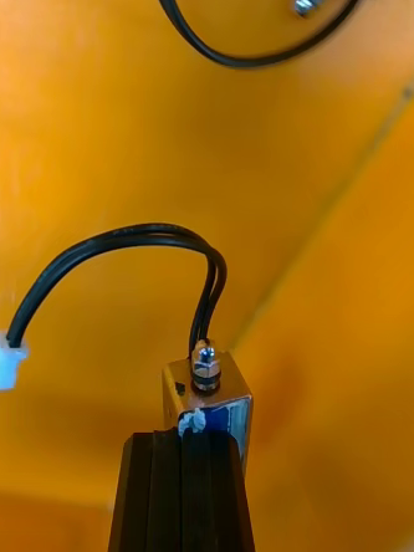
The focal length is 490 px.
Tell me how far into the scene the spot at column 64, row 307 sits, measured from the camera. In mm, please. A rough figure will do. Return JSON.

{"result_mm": 130}

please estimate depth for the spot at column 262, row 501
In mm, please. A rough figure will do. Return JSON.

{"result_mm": 124}

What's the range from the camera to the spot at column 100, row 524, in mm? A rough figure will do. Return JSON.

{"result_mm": 186}

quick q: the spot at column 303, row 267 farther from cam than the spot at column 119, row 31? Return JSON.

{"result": true}

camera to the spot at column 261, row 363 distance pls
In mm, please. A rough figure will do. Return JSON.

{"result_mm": 139}

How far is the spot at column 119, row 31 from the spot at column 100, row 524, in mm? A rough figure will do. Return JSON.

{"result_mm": 168}

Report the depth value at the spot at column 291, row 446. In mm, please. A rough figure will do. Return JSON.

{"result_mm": 120}

